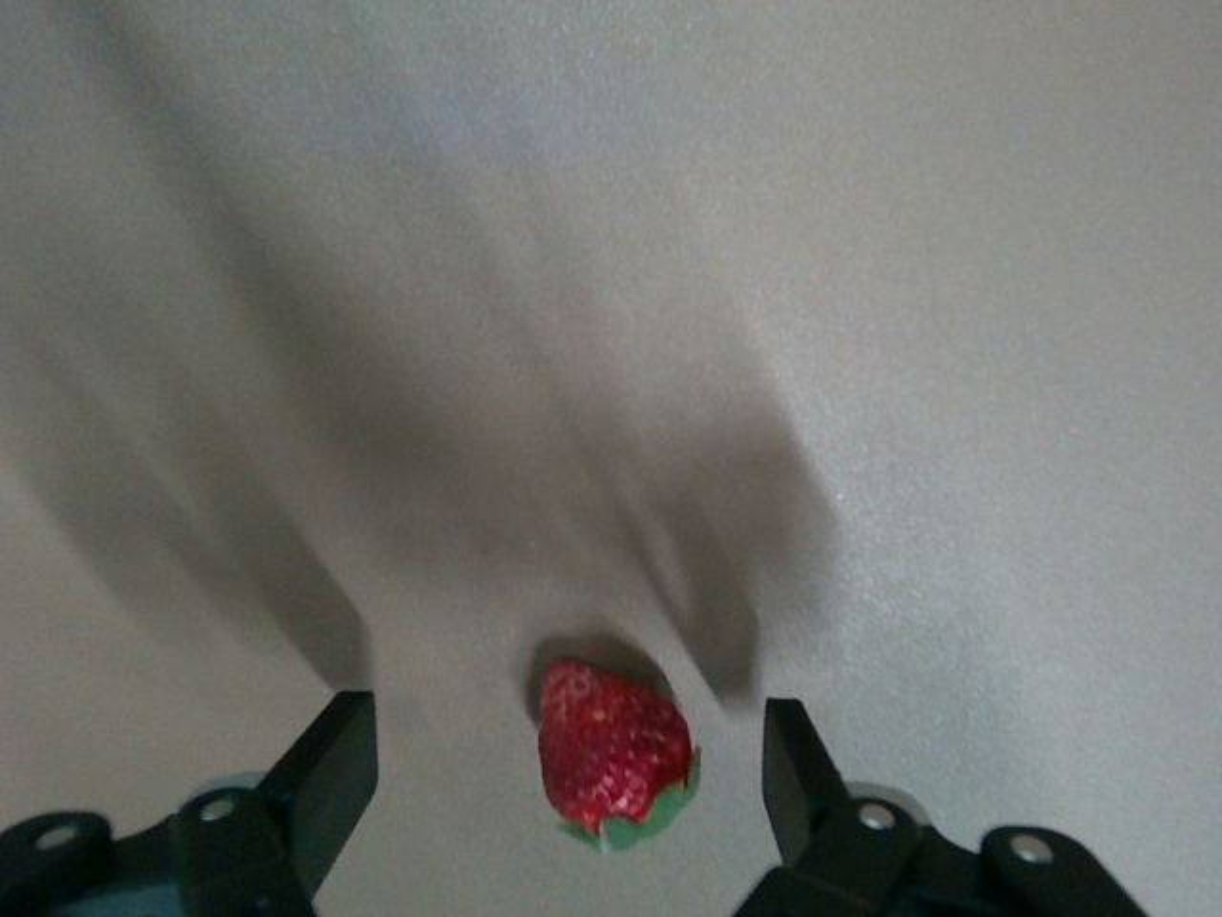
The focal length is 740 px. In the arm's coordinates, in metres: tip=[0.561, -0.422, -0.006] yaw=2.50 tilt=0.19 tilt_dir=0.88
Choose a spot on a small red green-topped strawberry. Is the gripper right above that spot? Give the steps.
Small red green-topped strawberry: pixel (617, 755)
Spot straight below the gripper: (570, 746)
Offset right in the image ~ 0.011 m
Offset up in the image ~ 0.012 m
Image right, in the arm's axes = (cos(yaw), sin(yaw)) = (cos(2.50), sin(2.50)) = (-0.801, 0.598)
Image up, in the arm's axes = (-sin(yaw), cos(yaw)) = (-0.598, -0.801)
Move = offset right * image right + offset up * image up = 0.011 * (-0.801, 0.598) + 0.012 * (-0.598, -0.801) = (-0.016, -0.003) m
New position = tip + move = (0.561, -0.422) + (-0.016, -0.003) = (0.545, -0.425) m
Distance to move = sqrt((-0.016)**2 + (-0.003)**2) = 0.016 m
Lined up (within 0.02 m)? 0.016 < 0.02, so yes
